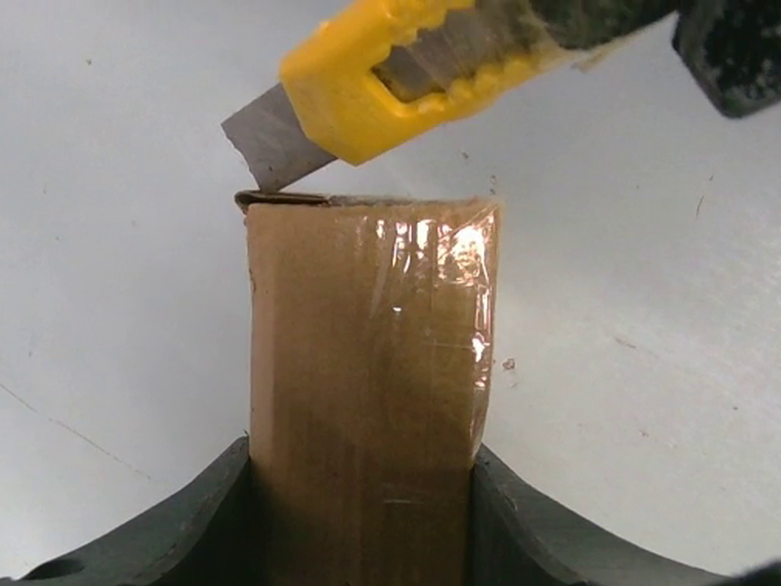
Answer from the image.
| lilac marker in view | No |
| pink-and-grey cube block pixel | Pink-and-grey cube block not found |
